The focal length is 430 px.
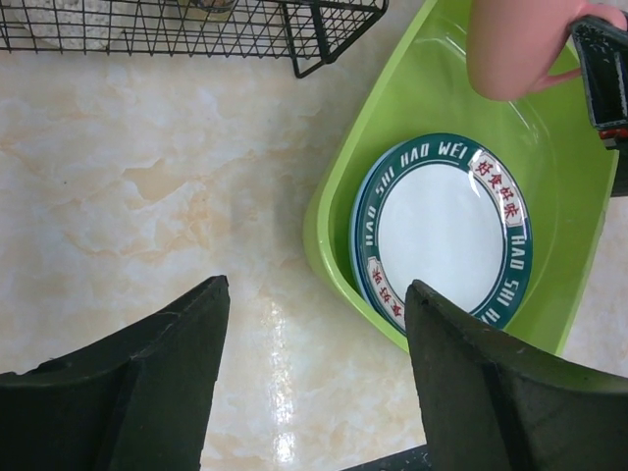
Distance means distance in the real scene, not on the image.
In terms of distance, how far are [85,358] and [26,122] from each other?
26.3cm

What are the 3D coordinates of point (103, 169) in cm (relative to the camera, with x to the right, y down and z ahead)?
(-14.7, -4.6, 29.4)

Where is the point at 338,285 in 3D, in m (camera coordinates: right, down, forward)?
(0.016, 0.033, 0.281)

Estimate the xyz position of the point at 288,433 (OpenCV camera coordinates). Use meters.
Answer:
(-0.020, 0.159, 0.340)

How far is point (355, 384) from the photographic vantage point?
372mm

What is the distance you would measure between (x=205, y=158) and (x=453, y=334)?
27.1cm

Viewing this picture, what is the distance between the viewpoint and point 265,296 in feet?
1.12

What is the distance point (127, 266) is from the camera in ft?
0.97

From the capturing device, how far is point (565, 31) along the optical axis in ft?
1.02

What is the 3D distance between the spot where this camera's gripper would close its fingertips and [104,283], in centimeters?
20.0

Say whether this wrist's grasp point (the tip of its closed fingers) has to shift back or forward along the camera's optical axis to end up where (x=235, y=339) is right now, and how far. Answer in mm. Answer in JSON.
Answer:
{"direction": "forward", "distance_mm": 177}

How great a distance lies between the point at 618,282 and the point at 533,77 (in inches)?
15.19

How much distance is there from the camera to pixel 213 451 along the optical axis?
1.022 feet

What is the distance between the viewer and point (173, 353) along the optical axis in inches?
3.70

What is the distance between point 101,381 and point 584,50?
1.233 ft

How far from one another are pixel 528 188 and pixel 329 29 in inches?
11.70

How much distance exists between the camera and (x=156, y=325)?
3.93 inches

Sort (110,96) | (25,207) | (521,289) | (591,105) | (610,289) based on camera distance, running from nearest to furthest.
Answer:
1. (25,207)
2. (110,96)
3. (591,105)
4. (521,289)
5. (610,289)

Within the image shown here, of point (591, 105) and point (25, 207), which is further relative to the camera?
point (591, 105)

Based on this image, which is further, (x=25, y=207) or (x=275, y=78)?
(x=275, y=78)

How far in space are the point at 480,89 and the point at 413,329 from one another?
0.32 metres

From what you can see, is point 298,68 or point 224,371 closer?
point 224,371

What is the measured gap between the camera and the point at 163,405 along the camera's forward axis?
0.289ft

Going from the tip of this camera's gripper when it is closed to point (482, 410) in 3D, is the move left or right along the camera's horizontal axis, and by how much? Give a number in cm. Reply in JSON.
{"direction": "right", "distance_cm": 3.2}

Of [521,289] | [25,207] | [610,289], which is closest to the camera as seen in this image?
[25,207]

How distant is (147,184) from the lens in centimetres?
30.7

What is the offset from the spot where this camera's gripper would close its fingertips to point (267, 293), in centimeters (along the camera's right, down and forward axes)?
(-3.7, 2.8, 19.2)
